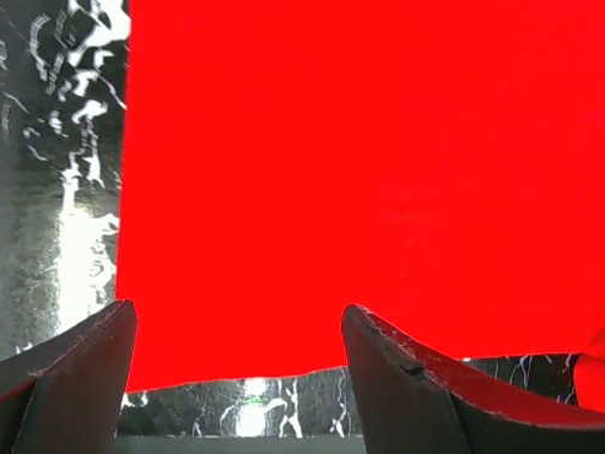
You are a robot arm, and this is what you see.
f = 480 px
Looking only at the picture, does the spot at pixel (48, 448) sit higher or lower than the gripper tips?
lower
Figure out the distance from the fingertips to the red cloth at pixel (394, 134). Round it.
roughly 25 cm
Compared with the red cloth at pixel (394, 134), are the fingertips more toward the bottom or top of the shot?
bottom
